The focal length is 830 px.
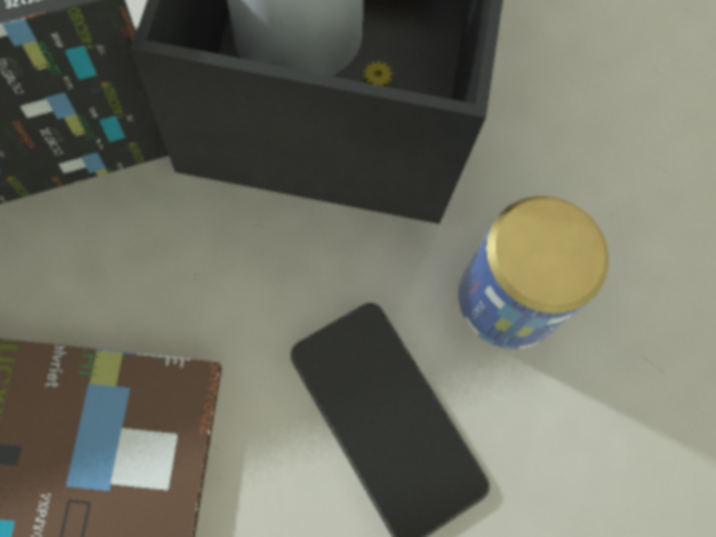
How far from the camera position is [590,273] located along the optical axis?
1.615ft

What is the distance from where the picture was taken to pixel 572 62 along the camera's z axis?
2.173 ft

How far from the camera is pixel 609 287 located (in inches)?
23.90

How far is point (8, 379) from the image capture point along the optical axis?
1.779 ft

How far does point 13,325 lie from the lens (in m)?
0.573

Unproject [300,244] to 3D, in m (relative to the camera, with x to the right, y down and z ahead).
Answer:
(-0.041, -0.018, 0.603)

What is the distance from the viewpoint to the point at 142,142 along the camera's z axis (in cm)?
58.3

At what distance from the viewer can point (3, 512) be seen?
1.703ft

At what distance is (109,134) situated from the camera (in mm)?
557

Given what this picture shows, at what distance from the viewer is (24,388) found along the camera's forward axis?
1.776ft
